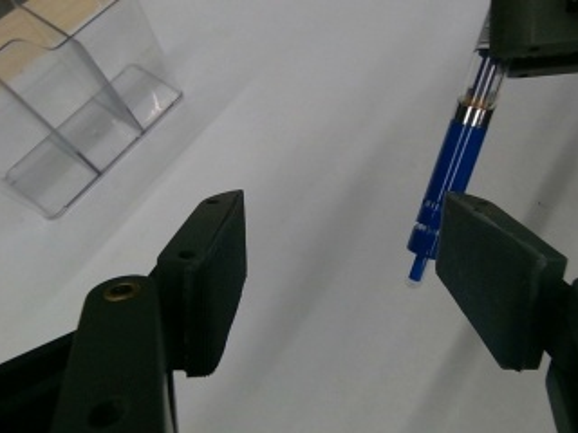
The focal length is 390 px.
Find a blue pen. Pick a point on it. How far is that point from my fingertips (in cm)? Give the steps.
Where the fingertips would meet: pixel (352, 223), depth ≈ 11.2 cm
Blue pen: pixel (468, 128), depth ≈ 12.5 cm
Forward = object depth - fingertip depth = 12.5 - 11.2 = 1.3 cm
Right of the fingertips ≈ 3.8 cm
Down from the fingertips ≈ -3.0 cm
Total distance = √(forward² + right² + down²) = √(1.3² + 3.8² + (-3.0)²) = 5.0 cm
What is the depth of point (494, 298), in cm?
8.4
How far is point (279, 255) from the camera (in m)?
0.241
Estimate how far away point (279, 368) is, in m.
0.215
